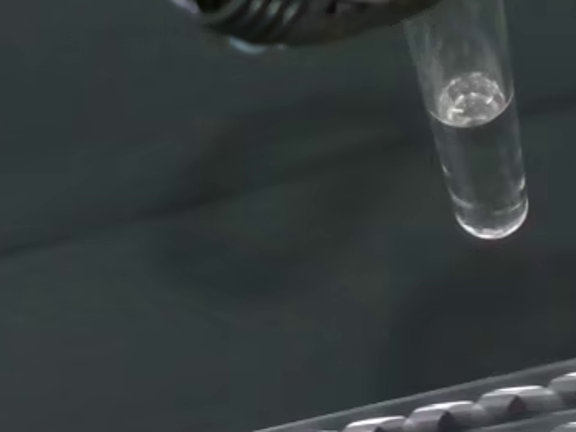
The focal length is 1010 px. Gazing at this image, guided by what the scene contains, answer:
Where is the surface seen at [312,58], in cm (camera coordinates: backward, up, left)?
(-58.9, 9.2, -1.4)

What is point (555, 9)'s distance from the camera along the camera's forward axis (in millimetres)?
567

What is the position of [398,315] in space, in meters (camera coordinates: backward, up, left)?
(-0.461, -0.045, -0.050)

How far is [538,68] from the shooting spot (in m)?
0.540

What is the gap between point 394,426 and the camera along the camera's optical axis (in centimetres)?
37.8

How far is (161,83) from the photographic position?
1.998 ft

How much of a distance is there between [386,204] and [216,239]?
0.292 feet

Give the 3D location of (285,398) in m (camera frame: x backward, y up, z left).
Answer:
(-0.447, -0.081, 0.001)

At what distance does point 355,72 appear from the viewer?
57.4 centimetres

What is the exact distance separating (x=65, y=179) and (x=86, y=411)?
0.512ft

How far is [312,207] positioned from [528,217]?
10.8cm

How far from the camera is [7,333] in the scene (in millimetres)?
510

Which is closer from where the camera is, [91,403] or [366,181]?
[91,403]

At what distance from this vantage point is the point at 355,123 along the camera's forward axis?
54.7 cm

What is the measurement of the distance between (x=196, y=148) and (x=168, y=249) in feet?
0.234

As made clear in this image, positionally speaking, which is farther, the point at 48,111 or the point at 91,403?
the point at 48,111

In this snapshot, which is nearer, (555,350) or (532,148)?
(555,350)

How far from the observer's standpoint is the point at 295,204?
1.703 feet

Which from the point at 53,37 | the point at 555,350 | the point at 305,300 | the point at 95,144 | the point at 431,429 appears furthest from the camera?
the point at 53,37

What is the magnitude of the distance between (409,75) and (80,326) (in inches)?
8.84

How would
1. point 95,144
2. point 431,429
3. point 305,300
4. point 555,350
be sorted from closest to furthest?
point 431,429 < point 555,350 < point 305,300 < point 95,144

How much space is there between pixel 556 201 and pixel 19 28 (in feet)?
1.269

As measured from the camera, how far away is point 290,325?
1.548 ft
